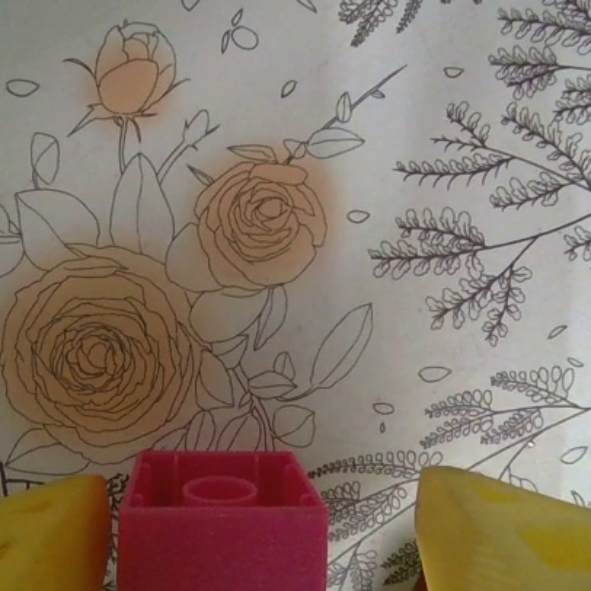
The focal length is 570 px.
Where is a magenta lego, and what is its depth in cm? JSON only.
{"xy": [224, 553], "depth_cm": 8.0}
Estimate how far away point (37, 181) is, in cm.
11.2
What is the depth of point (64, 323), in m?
0.112
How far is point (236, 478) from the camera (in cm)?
10.5
